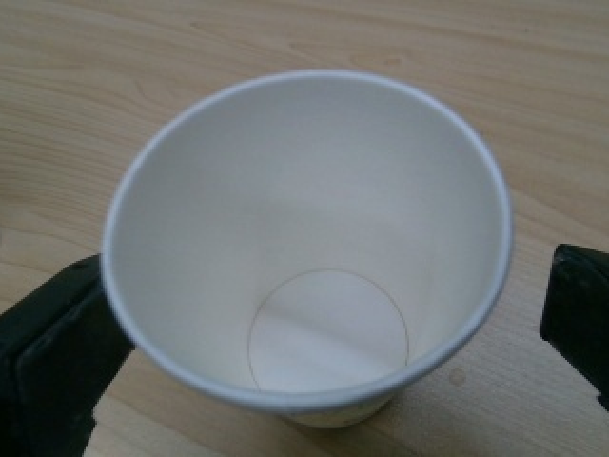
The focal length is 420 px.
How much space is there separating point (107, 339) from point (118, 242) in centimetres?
1.7

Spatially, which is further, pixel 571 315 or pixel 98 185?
pixel 98 185

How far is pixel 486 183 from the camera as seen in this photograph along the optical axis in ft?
0.23

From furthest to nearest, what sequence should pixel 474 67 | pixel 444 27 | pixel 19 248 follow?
pixel 444 27
pixel 474 67
pixel 19 248

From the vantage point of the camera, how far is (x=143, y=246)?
0.08 metres

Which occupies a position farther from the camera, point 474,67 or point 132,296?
point 474,67

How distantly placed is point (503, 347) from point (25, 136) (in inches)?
9.90

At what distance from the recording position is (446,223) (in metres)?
0.08

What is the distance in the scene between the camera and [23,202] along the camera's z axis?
0.20 metres

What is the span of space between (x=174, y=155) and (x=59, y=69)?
22.6cm

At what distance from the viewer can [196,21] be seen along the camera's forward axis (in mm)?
272

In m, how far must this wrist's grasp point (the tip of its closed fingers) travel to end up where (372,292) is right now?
0.03

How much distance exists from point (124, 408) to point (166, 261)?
0.249ft

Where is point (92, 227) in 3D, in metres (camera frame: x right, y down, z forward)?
(-0.094, 0.000, 0.183)

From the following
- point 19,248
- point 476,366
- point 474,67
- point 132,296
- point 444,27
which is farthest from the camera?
point 444,27

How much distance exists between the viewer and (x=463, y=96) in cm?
20.4

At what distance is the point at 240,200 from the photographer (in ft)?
0.35

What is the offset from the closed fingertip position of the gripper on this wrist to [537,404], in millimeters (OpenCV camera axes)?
(62, 47, 12)

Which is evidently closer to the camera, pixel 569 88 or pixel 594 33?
pixel 569 88

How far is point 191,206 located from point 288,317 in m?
0.06

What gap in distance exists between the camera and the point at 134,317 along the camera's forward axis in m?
0.06

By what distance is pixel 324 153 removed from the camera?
4.17 inches

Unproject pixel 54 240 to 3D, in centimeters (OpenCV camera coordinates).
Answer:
(-11.0, 0.5, 18.1)

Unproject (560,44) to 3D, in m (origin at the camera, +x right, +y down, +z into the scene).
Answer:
(0.136, -0.098, 0.218)

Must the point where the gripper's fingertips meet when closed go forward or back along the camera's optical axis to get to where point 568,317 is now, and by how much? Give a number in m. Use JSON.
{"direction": "back", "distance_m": 0.035}

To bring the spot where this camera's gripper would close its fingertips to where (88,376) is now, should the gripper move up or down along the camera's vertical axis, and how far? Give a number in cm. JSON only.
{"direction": "down", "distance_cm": 1.8}

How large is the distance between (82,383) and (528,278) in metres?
0.14
